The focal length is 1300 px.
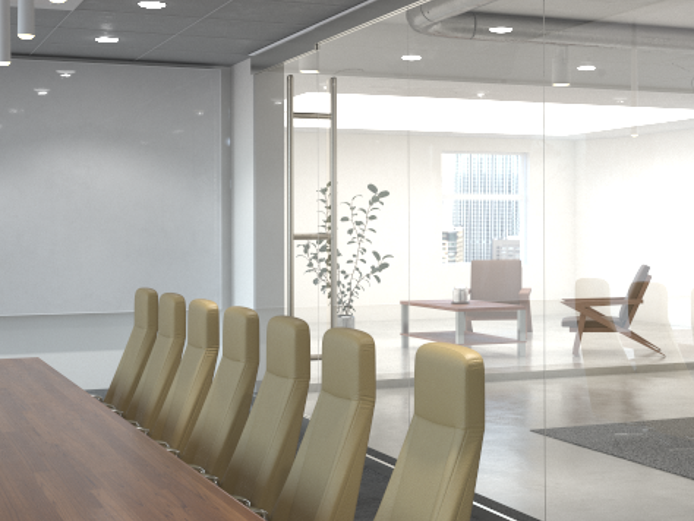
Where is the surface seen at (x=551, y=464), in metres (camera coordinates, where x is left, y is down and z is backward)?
(-1.13, 1.13, -7.16)

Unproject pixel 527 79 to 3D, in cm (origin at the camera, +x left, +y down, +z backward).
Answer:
(-103, -104, -736)

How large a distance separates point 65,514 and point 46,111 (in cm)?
922

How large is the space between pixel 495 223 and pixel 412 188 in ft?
4.40

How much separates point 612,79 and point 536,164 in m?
0.92

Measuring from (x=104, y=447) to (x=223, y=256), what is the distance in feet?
27.2

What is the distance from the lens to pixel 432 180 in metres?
8.68

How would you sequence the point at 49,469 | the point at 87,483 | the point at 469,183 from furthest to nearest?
the point at 469,183 > the point at 49,469 > the point at 87,483

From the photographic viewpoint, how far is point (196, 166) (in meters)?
13.5

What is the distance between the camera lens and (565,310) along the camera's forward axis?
22.9ft

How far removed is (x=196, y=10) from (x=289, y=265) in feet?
7.41

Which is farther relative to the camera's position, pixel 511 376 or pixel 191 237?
pixel 191 237

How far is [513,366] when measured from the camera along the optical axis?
7.58 meters

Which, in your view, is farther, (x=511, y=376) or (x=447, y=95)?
(x=447, y=95)

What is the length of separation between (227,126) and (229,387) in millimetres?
7555

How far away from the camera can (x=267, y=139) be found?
40.6 feet

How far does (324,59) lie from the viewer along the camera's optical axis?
35.3ft

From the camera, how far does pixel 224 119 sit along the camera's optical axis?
13761 mm

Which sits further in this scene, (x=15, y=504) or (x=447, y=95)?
(x=447, y=95)

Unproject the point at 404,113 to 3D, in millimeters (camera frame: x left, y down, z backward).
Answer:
(-408, -1036, -9120)

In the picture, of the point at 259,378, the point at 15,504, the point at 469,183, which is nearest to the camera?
the point at 15,504

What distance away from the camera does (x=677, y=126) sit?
19.5 ft

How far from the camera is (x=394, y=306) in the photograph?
9347mm
